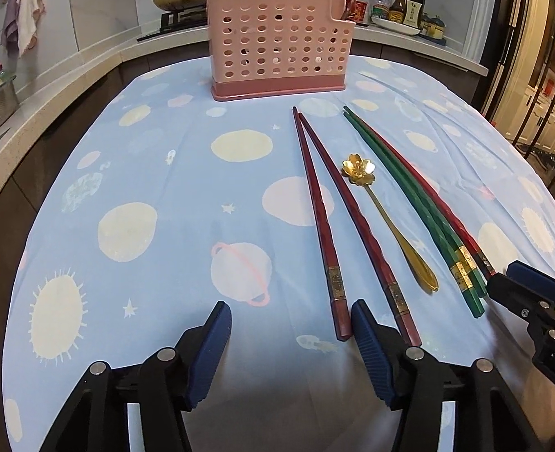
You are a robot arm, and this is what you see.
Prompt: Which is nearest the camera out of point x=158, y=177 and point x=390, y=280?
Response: Point x=390, y=280.

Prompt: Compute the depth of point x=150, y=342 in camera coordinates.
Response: 4 inches.

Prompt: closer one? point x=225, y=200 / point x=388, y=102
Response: Point x=225, y=200.

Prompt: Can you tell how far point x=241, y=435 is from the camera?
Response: 3 inches.

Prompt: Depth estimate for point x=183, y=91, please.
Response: 12 inches.

